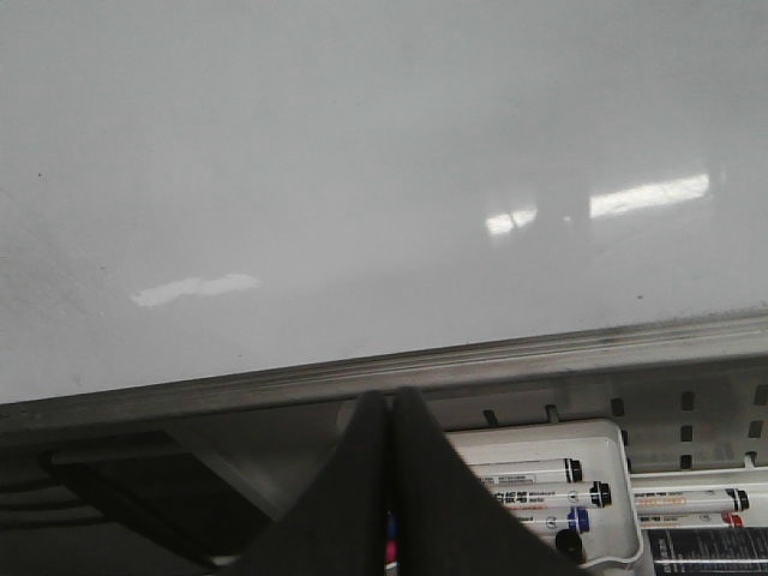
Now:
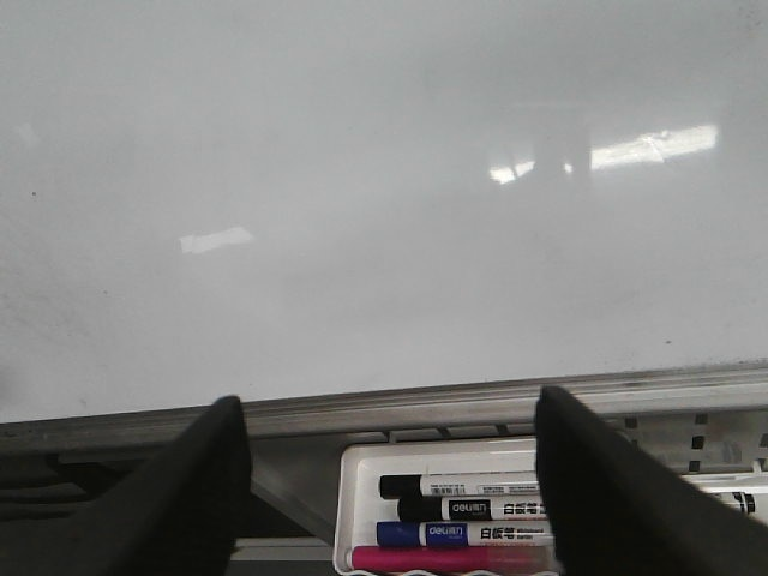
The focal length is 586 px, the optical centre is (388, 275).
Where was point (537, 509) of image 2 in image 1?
[526, 498]
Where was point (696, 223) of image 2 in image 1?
[662, 180]
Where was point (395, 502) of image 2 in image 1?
hidden
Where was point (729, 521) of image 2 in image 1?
on the gripper
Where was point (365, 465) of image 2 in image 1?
hidden
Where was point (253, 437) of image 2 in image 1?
[242, 409]
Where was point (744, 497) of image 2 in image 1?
[737, 493]
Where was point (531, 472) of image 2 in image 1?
[519, 463]
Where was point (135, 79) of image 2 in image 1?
[138, 61]
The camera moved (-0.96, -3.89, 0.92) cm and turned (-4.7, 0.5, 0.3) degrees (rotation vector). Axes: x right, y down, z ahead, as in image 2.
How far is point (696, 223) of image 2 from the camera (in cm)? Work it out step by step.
Match in image 1: (662, 180)
Lens distortion: small
Without the rotation = (662, 180) rotated by (4.7, -0.5, -0.3) degrees = (660, 129)
Disparity in y = 129 - 223 = -94 px
Pixels from centre = 129 - 275 = -146 px
Depth = (focal length · move down - pixels from centre · move ahead) / disparity = (586 · (-3.89) - (-146) · 0.92) / (-94) = (-2279.54 - (-134.32)) / (-94) = -2145.22 / (-94) = 22.8 cm
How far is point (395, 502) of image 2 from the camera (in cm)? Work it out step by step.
Match in image 1: hidden, so can't triangulate
Depth ≈ 42.0 cm
